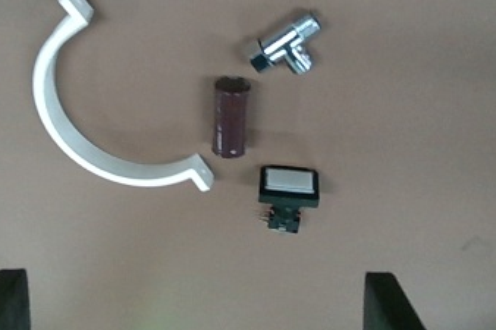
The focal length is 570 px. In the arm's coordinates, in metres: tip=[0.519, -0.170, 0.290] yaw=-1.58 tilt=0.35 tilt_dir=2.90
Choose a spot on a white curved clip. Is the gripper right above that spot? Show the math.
White curved clip: pixel (85, 154)
Going straight down, the gripper lands at: (249, 10)
Gap right in the picture ≈ -0.140 m
Gap up in the picture ≈ -0.125 m
Picture right, in the arm's axes = (cos(yaw), sin(yaw)) = (cos(-1.58), sin(-1.58)) = (-0.009, -1.000)
Picture up, in the arm's axes = (-sin(yaw), cos(yaw)) = (1.000, -0.009)
Move = gap right × picture right + gap up × picture up = -0.140 × (-0.009, -1.000) + (-0.125) × (1.000, -0.009) = (-0.124, 0.141) m
Goal = tip + move = (0.519, -0.170) + (-0.124, 0.141) = (0.395, -0.029) m
Length of the move = √((-0.124)² + 0.141²) = 0.188 m
Lined up (within 0.02 m)? 0.188 ≥ 0.02, so no
